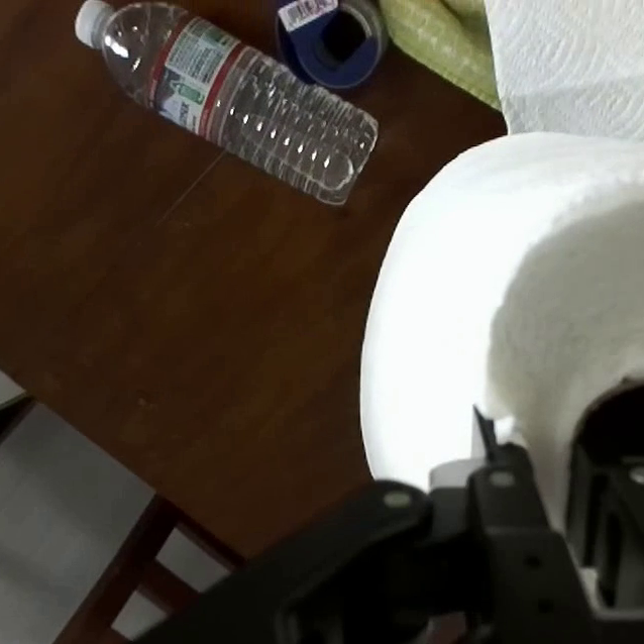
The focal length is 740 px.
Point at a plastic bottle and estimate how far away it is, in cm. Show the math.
Location: (251, 101)
Edges: (196, 134), (246, 45)
Span in the image = sqrt((246 - 196)^2 + (134 - 45)^2) = 102 px
True span: about 6.5 cm
Depth = focal length * true span / span in the image = 740 * 6.5 / 102 = 47.2 cm
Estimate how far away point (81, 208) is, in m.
0.576
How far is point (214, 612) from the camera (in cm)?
9.4
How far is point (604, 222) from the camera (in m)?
0.147
